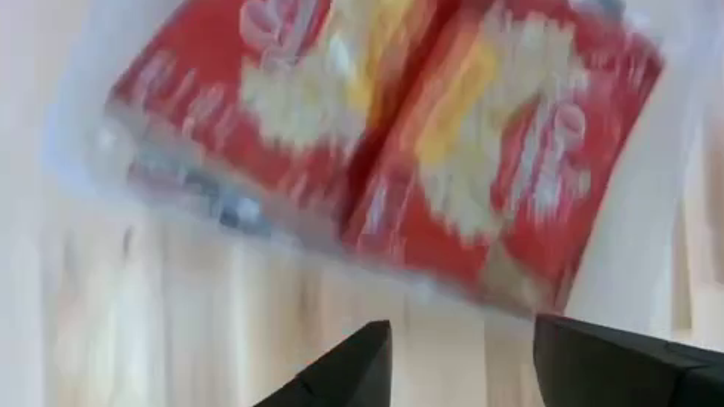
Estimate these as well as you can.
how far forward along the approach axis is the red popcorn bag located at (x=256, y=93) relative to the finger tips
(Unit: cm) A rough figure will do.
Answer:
11 centimeters
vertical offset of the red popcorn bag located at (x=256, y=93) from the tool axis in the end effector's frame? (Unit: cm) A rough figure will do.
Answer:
up: 5 centimeters
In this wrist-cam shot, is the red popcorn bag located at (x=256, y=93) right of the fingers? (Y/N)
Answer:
N
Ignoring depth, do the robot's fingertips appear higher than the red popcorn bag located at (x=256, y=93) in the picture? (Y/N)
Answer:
N
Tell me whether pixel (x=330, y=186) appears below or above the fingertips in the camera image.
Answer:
above
